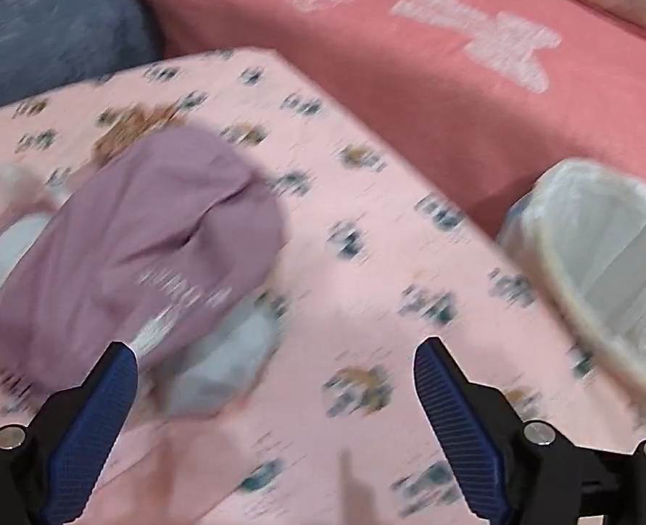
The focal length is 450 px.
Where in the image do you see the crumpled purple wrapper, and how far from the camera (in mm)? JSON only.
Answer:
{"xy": [137, 253], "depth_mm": 199}

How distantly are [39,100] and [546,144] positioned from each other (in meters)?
0.512

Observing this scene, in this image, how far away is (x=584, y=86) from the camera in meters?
0.465

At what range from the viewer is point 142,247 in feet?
0.656

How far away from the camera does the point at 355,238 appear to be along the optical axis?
0.303m

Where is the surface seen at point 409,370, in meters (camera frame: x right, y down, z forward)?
(0.050, 0.062, 0.248)

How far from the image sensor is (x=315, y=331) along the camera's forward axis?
254 mm

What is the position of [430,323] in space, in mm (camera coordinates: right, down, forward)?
(66, 38, 269)

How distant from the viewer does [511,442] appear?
7.9 centimetres

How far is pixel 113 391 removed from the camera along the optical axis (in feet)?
0.309

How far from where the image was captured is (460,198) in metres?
0.496

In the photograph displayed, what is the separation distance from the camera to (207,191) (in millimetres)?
211

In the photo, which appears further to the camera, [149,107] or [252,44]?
[252,44]

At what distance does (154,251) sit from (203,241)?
2.5 centimetres

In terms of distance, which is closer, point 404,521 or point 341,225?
point 404,521

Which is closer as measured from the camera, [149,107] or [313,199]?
[313,199]

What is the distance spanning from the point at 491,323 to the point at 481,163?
0.799ft

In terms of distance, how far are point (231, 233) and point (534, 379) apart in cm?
20.4
